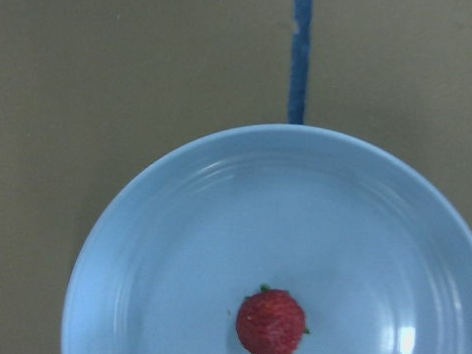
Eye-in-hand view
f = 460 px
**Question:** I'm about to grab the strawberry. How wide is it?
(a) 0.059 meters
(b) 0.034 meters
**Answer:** (b) 0.034 meters

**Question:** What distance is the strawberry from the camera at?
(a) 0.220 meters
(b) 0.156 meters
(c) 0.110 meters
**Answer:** (a) 0.220 meters

